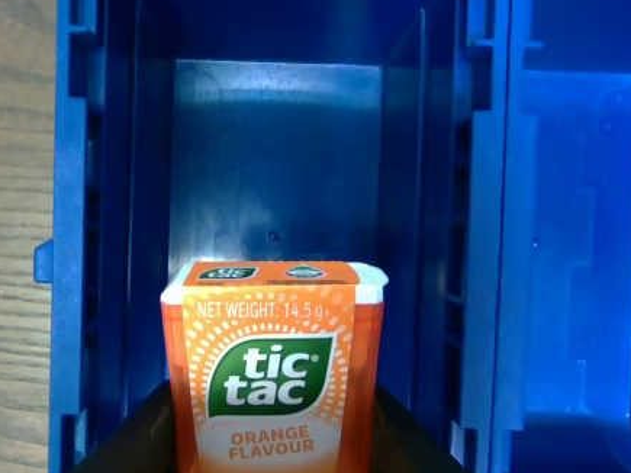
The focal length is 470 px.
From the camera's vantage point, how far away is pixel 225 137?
179 millimetres

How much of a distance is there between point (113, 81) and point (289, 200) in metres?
0.08

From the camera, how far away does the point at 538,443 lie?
0.607 feet

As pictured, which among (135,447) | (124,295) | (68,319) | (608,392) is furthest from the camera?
(608,392)

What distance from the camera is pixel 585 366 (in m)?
0.19

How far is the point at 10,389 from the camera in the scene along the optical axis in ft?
0.58

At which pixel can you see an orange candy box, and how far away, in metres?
(274, 376), 0.074 metres

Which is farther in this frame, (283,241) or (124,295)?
(283,241)

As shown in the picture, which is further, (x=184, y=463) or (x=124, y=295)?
(x=124, y=295)

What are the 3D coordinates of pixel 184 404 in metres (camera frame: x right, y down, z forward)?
(-0.021, 0.027, 0.074)

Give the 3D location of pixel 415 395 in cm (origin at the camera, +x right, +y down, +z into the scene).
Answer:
(2.8, 4.6, 13.9)

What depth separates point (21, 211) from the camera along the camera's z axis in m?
0.18

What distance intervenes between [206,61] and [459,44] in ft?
0.33

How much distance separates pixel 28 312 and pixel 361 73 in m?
0.16

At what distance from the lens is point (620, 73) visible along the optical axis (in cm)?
19.1

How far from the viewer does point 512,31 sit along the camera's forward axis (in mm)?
108

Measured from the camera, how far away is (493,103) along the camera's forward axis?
10.7cm

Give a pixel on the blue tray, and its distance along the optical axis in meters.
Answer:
[73,195], 0.099 meters

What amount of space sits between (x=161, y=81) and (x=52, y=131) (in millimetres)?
56
